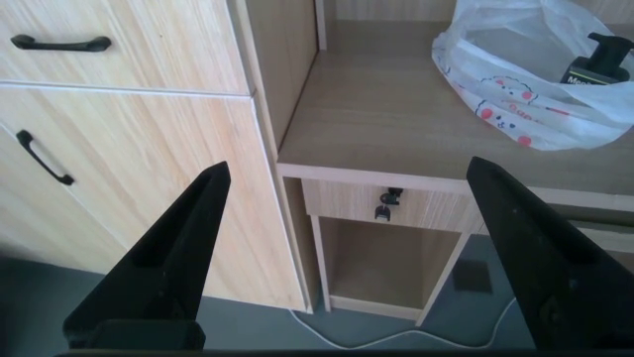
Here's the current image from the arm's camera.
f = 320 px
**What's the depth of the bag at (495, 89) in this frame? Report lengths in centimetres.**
In this image, the depth of the bag at (495, 89) is roughly 46 centimetres.

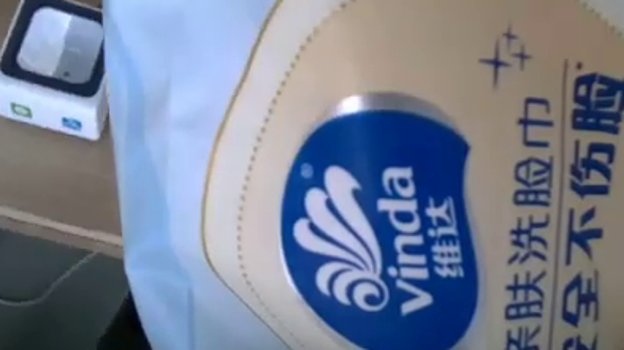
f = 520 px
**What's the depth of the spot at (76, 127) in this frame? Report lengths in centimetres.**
In this image, the depth of the spot at (76, 127) is roughly 51 centimetres.

